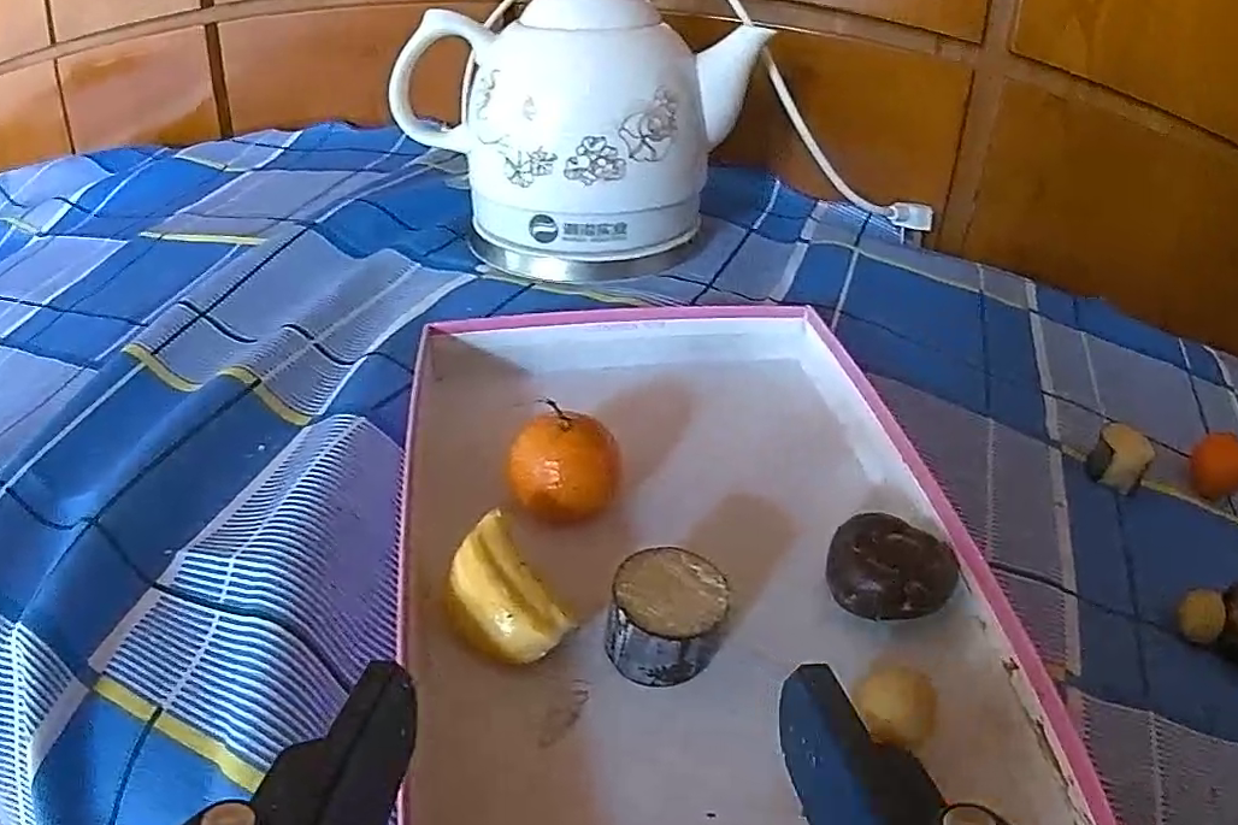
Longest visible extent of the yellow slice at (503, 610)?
4.2 centimetres
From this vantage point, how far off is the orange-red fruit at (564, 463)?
25.5 centimetres
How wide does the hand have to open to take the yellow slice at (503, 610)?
3.0 centimetres
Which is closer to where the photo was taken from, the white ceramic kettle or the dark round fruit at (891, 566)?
the dark round fruit
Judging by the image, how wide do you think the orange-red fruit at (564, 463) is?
4.0 centimetres
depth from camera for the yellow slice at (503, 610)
21.3 centimetres
